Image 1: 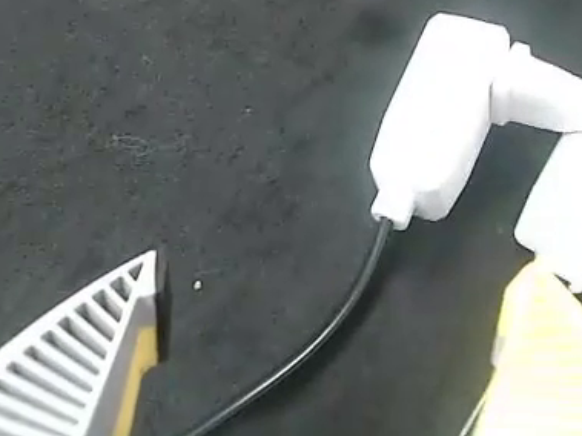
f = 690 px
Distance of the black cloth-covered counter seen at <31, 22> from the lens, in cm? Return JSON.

{"answer_cm": 23.7}

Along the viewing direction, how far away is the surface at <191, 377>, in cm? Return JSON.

{"answer_cm": 18.2}

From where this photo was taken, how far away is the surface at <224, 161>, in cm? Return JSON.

{"answer_cm": 21.0}

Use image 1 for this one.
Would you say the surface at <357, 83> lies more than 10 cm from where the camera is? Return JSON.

{"answer": true}

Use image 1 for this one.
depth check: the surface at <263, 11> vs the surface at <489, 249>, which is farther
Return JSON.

{"answer": "surface at <263, 11>"}

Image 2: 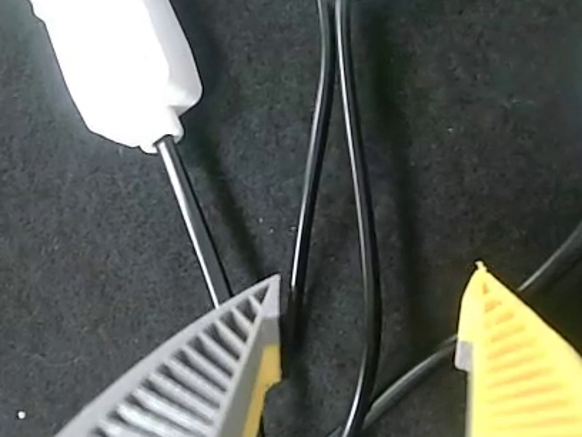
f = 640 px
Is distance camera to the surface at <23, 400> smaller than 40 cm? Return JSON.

{"answer": true}

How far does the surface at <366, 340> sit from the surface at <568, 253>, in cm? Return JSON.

{"answer_cm": 4.8}

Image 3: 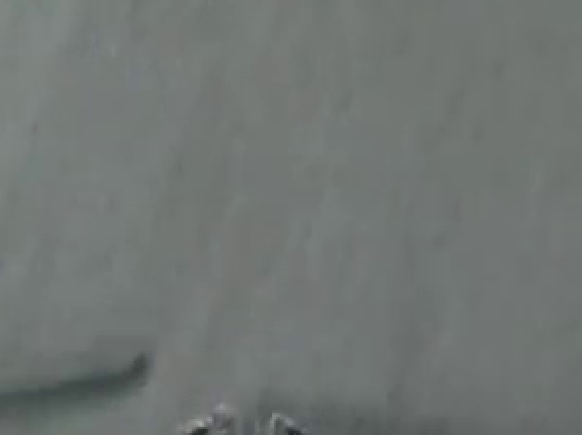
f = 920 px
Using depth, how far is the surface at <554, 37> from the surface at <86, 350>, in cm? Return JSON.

{"answer_cm": 9.2}

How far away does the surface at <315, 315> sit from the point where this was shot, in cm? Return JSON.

{"answer_cm": 14.2}

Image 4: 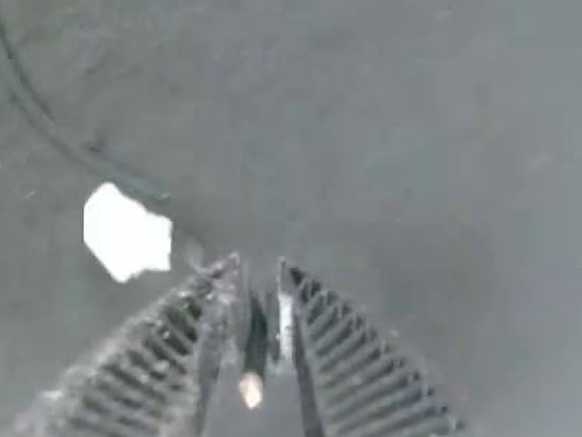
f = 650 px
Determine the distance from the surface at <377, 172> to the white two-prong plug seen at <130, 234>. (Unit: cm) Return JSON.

{"answer_cm": 12.0}

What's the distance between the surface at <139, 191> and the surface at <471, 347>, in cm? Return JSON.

{"answer_cm": 20.1}

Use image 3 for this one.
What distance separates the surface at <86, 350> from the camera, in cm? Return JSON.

{"answer_cm": 13.8}

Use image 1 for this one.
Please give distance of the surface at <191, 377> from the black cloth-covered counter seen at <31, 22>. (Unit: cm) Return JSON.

{"answer_cm": 14.1}

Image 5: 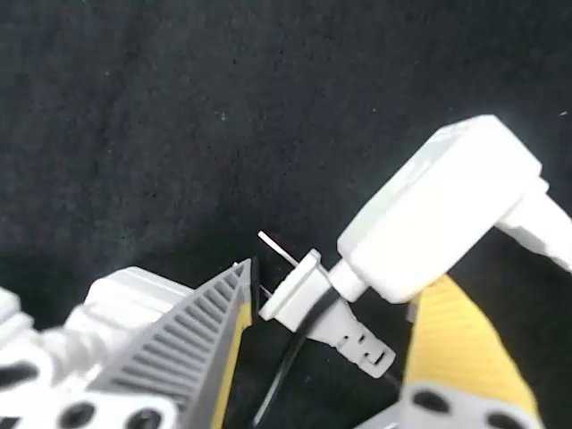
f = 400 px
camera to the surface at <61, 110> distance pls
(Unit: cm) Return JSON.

{"answer_cm": 11.7}

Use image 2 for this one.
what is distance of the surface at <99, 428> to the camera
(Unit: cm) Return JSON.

{"answer_cm": 9.1}

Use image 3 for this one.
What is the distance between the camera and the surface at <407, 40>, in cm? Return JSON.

{"answer_cm": 15.4}

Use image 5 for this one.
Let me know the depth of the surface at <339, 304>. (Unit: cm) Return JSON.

{"answer_cm": 12.4}

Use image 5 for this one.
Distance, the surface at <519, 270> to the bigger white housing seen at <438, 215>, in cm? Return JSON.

{"answer_cm": 5.4}

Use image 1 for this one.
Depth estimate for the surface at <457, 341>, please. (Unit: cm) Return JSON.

{"answer_cm": 18.6}

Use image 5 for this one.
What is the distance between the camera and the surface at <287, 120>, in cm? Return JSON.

{"answer_cm": 12.2}

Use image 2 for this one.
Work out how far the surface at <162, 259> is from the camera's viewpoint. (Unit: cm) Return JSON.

{"answer_cm": 18.0}

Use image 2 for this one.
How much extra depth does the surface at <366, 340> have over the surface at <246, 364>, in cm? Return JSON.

{"answer_cm": 4.2}

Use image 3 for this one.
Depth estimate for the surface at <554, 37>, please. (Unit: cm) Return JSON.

{"answer_cm": 15.7}

